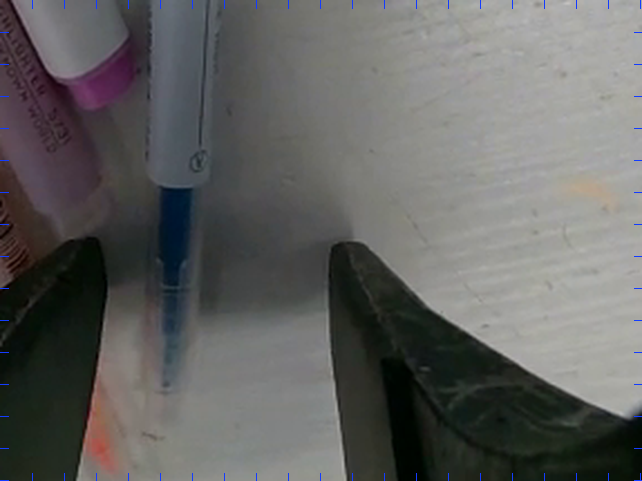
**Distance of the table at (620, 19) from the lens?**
Roughly 13.3 cm.

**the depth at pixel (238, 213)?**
I'd estimate 14.6 cm.

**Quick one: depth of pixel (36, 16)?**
Looks like 11.3 cm.

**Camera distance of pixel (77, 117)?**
13.1 cm.

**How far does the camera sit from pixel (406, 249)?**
The depth is 15.4 cm.

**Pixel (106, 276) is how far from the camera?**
About 15.1 cm.

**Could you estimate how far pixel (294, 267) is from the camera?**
Approximately 15.4 cm.

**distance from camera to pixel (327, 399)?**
Roughly 17.3 cm from the viewpoint.

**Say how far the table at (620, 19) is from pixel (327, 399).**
That's roughly 8.7 cm.

